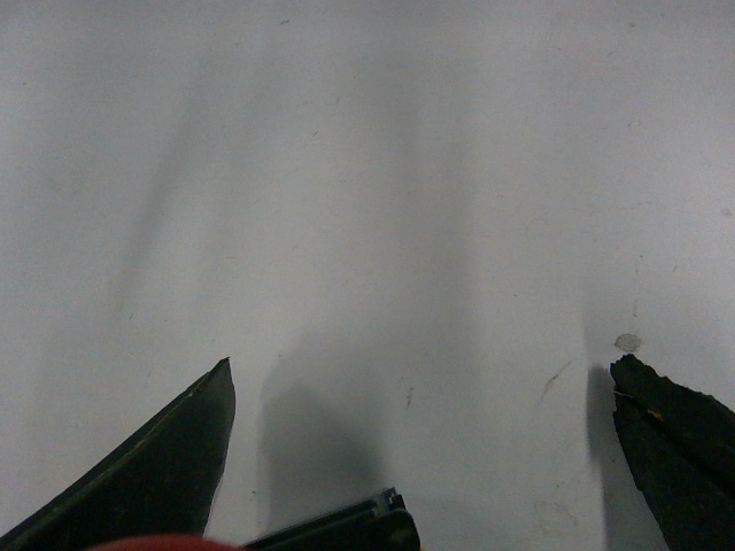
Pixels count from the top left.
What's the camera's distance to pixel (485, 118)? (Unit: inches) Format: JSON Answer: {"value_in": 5.1}
Which one is farther, camera-wise: pixel (605, 315) or pixel (258, 44)? Format: JSON Answer: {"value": "pixel (258, 44)"}
Let me know the depth of pixel (566, 392). (Unit: inches) Format: JSON Answer: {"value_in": 3.9}
